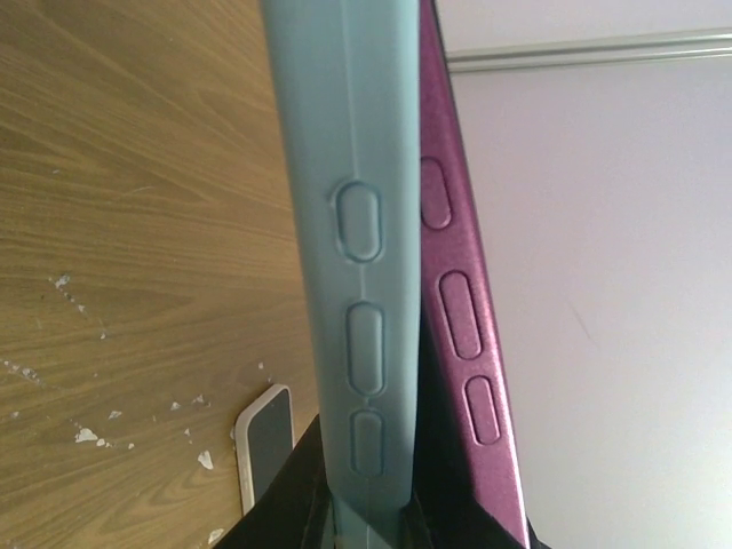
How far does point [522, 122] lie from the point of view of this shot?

0.715 m

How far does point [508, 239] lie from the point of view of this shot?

0.720 m

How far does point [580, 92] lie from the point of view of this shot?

0.686 m

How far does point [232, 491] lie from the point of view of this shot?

0.376 m

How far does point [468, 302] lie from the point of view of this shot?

0.061 m

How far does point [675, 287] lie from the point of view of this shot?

0.642 m

